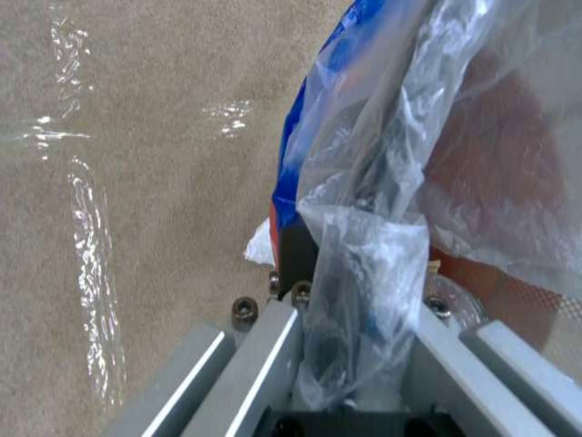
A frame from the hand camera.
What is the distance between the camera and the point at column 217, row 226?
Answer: approximately 0.454 m
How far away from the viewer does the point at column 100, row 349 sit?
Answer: approximately 0.394 m
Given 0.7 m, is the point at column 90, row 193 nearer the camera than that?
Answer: yes
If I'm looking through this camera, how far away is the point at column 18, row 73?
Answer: approximately 0.396 m
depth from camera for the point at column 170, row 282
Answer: approximately 0.428 m
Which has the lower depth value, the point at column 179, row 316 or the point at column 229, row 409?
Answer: the point at column 229, row 409
